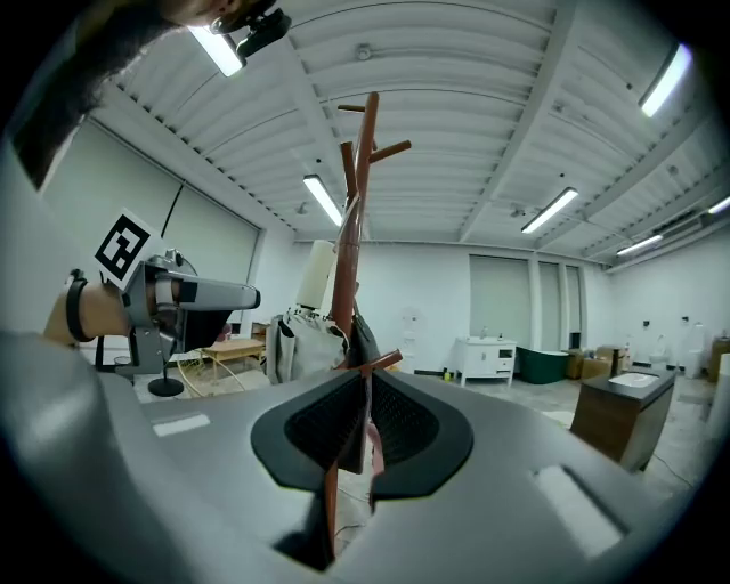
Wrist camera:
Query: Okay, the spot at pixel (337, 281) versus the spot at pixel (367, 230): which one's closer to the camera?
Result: the spot at pixel (337, 281)
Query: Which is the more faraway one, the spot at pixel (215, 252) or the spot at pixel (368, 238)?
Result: the spot at pixel (368, 238)
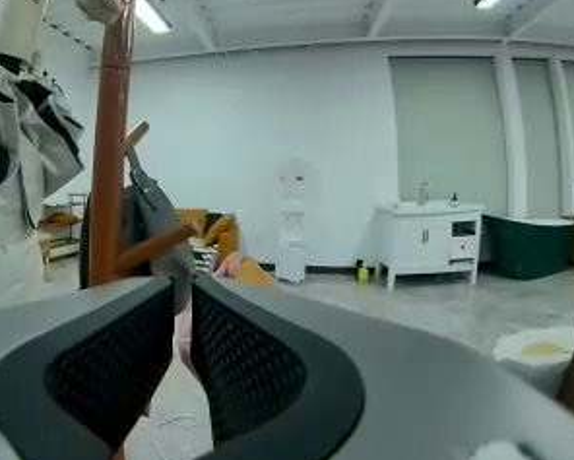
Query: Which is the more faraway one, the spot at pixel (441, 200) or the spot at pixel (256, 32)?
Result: the spot at pixel (441, 200)
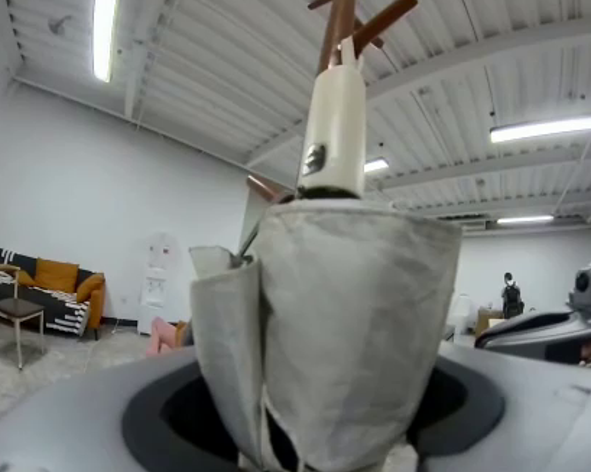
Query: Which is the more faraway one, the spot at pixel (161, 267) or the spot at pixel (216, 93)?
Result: the spot at pixel (161, 267)
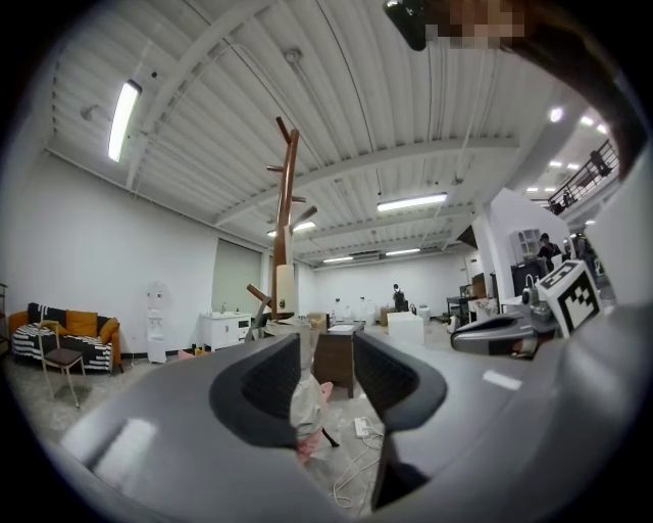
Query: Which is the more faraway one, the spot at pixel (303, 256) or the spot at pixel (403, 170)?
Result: the spot at pixel (303, 256)
